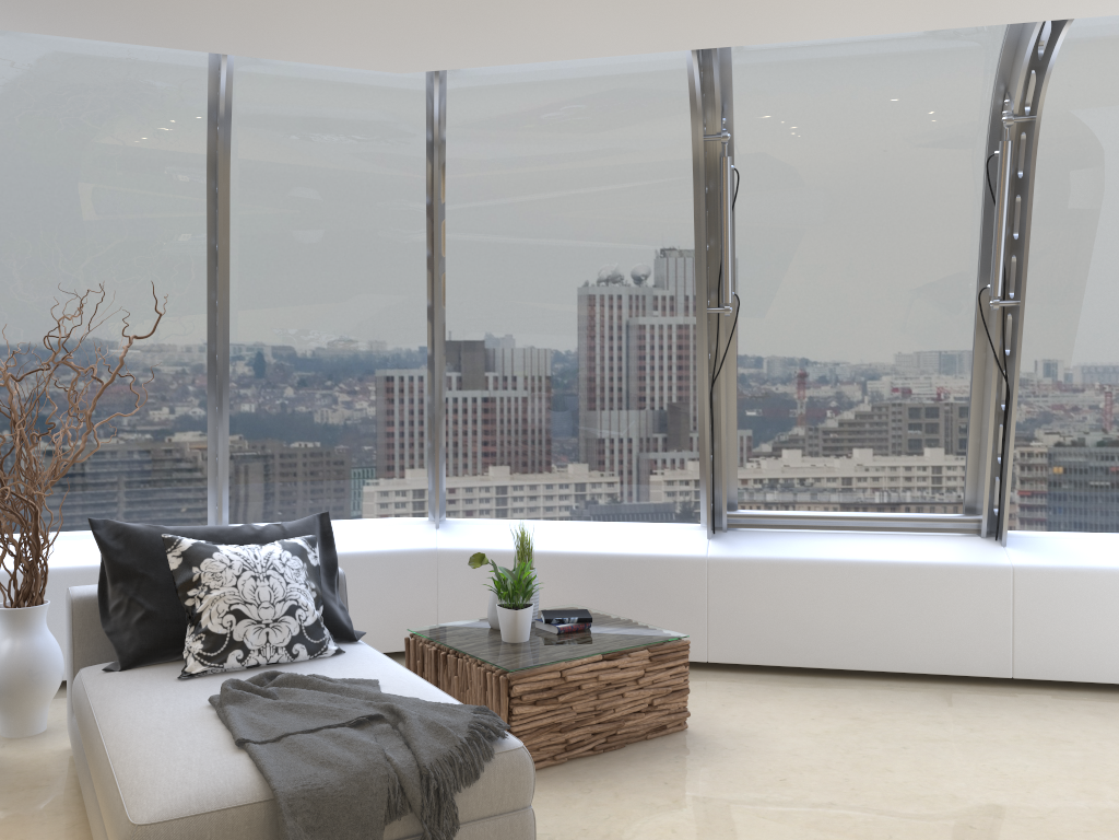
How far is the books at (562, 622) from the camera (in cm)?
447.6
